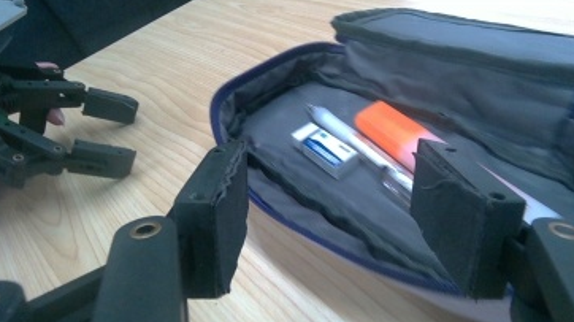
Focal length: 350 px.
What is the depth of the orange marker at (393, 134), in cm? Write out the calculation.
Actual size ≈ 2.5 cm
Edges: (382, 150), (407, 117)
Size in pixels = √((407 − 382)² + (150 − 117)²) = 41 px
Distance = focal length × actual size / size in pixels = 350 × 2.5 / 41 = 21.3 cm
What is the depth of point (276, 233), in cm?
19.5
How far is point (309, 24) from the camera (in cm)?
37.2
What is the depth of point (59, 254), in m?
0.218
